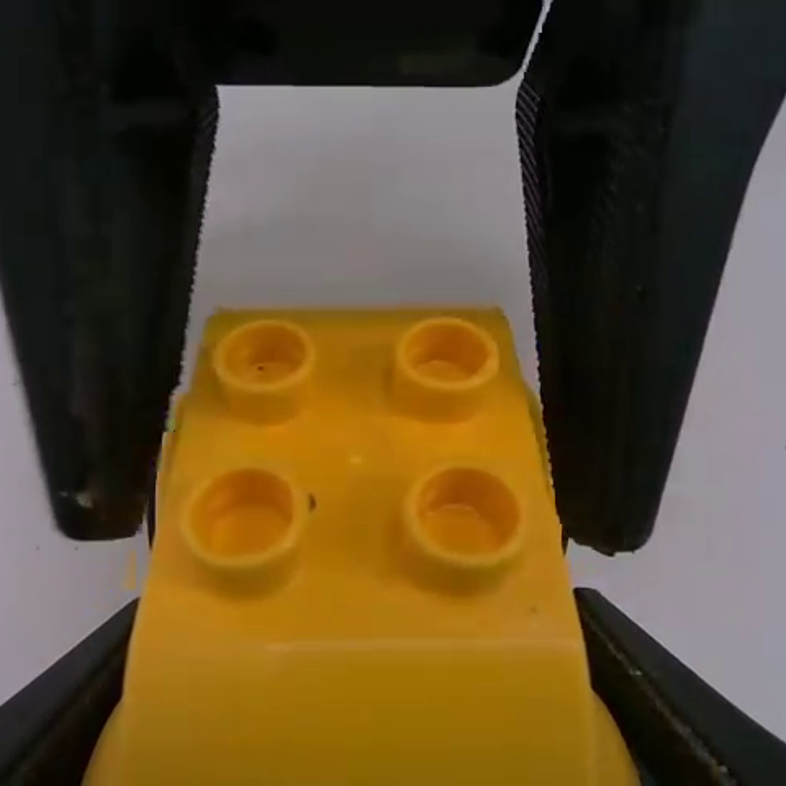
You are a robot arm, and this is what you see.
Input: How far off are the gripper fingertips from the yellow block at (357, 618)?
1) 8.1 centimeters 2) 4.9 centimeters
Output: 2
